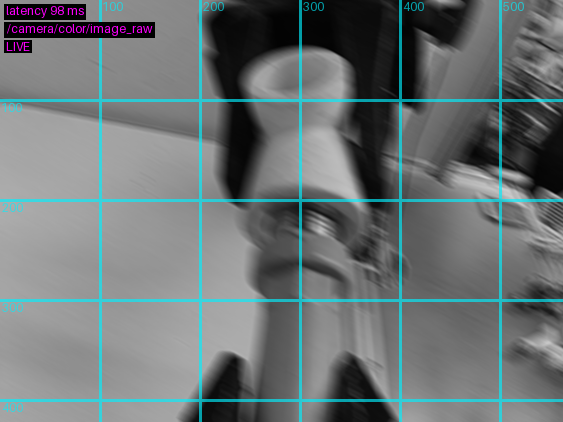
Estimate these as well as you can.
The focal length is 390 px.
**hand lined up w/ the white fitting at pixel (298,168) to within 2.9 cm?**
no

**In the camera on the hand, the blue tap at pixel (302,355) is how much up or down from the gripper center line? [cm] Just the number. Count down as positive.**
-1.7

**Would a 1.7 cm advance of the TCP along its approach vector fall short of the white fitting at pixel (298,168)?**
yes

